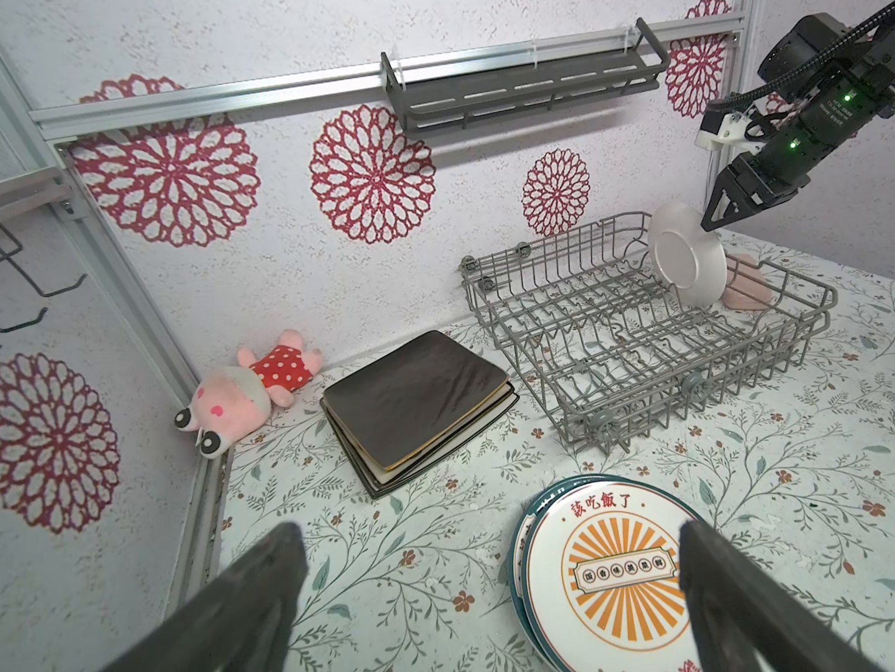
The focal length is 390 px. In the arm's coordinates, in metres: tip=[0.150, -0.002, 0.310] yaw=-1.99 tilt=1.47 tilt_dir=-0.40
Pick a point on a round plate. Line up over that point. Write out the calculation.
Round plate: pixel (605, 599)
Where the gripper would land: below the image
Error right in the image ≈ 0.066 m
Error up in the image ≈ 0.115 m
Image right, in the arm's axes = (cos(yaw), sin(yaw)) = (cos(-1.99), sin(-1.99)) = (-0.407, -0.913)
Image up, in the arm's axes = (-sin(yaw), cos(yaw)) = (0.913, -0.407)
Move = error right × image right + error up × image up = 0.066 × (-0.407, -0.913) + 0.115 × (0.913, -0.407) = (0.078, -0.107) m
Target = tip + move = (0.150, -0.002) + (0.078, -0.107) = (0.228, -0.109) m
Distance to move = √(0.078² + (-0.107)²) = 0.132 m
Lined up to begin with (within 0.02 m)? 0.132 ≥ 0.02, so no
